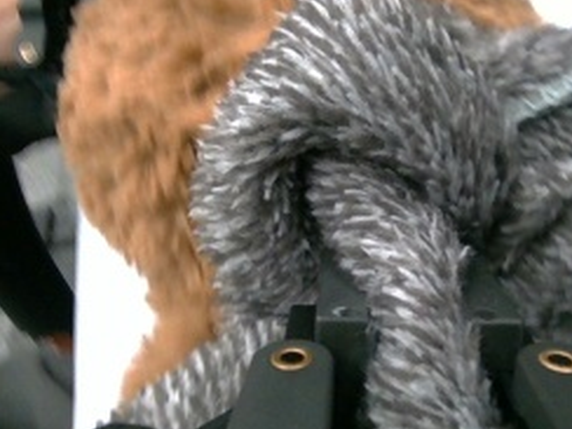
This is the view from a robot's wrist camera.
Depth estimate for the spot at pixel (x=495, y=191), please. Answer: Around 8.9 cm
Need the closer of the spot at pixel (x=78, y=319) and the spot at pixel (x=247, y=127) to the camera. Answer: The spot at pixel (x=247, y=127)
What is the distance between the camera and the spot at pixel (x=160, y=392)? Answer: Around 9.4 cm
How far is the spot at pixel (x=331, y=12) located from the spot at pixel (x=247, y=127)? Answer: Around 2.6 cm
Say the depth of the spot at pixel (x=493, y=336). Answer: Around 7.4 cm
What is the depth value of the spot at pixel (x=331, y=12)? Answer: Around 9.2 cm
